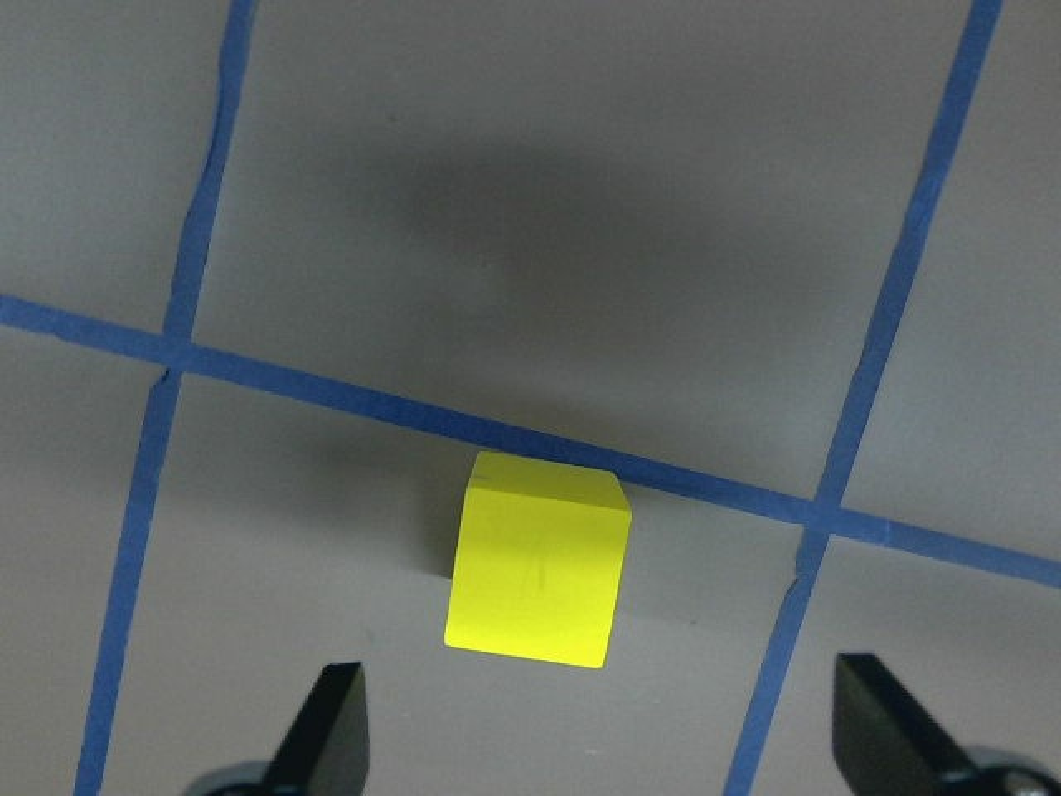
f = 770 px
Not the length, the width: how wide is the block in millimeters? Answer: 46
